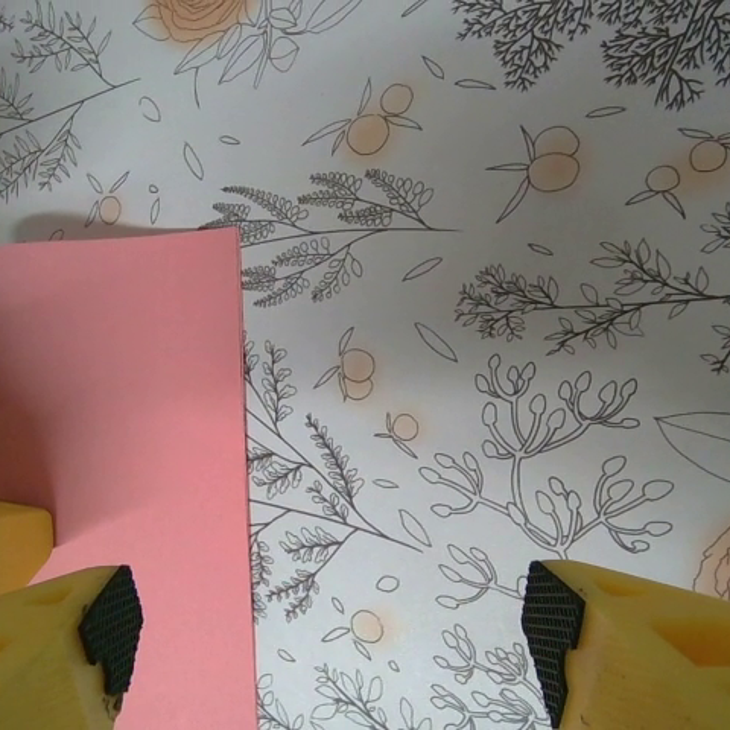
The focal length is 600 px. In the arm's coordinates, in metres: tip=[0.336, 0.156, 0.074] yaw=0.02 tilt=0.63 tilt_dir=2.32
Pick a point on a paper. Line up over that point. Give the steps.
Paper: at (119, 437)
Going straight down, the gripper lands at: (437, 508)
Offset right in the picture ≈ -0.099 m
Offset up in the picture ≈ 0.015 m
Picture right, in the arm's axes = (cos(yaw), sin(yaw)) = (cos(0.02), sin(0.02)) = (1.000, 0.020)
Picture up, in the arm's axes = (-sin(yaw), cos(yaw)) = (-0.020, 1.000)
Move = offset right × picture right + offset up × picture up = -0.099 × (1.000, 0.020) + 0.015 × (-0.020, 1.000) = (-0.099, 0.013) m
New position = tip + move = (0.336, 0.156) + (-0.099, 0.013) = (0.237, 0.169) m
Distance to move = √((-0.099)² + 0.013²) = 0.100 m
Lined up before moving (within 0.02 m)? 0.100 ≥ 0.02, so no
